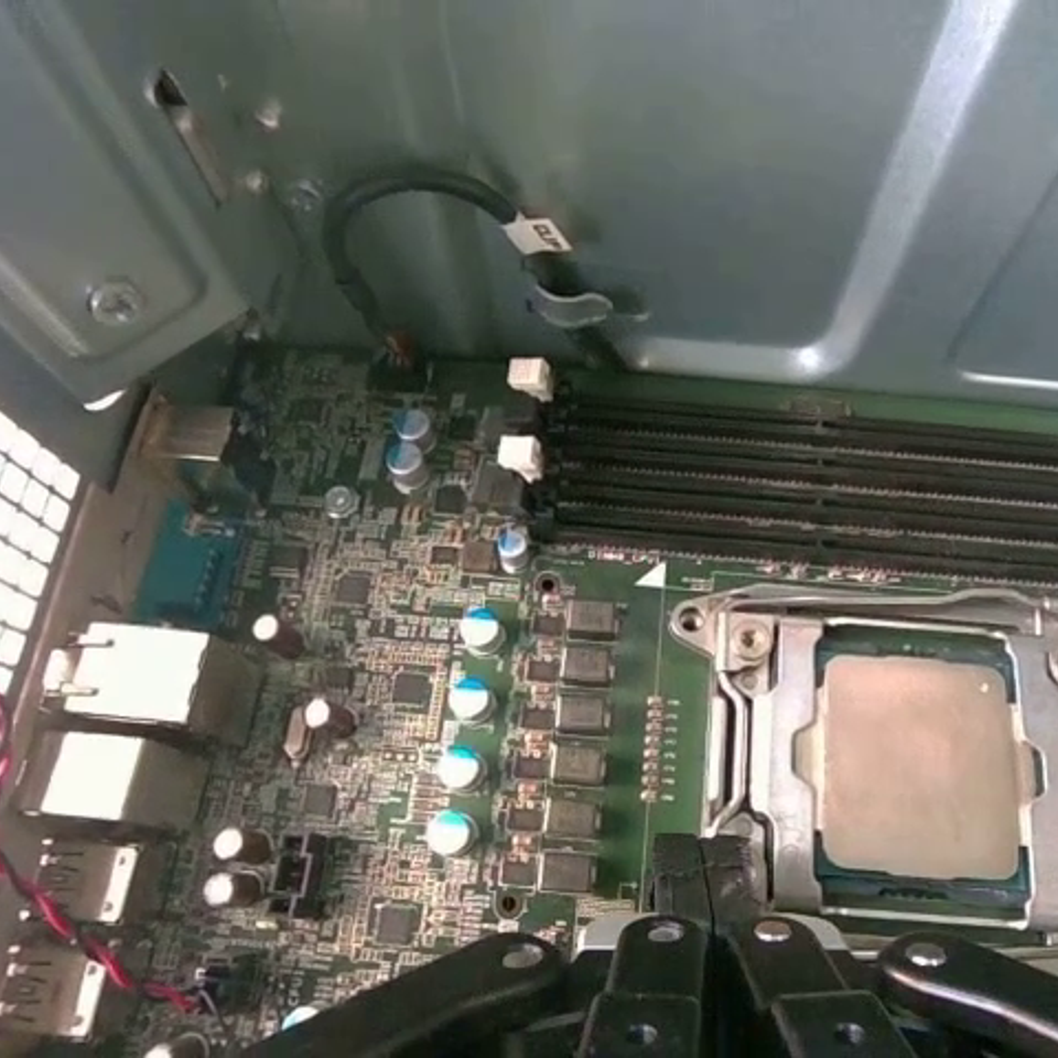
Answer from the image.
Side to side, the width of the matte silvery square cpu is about 4.2 centimeters.
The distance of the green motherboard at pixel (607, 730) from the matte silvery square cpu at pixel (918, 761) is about 6.3 centimeters.
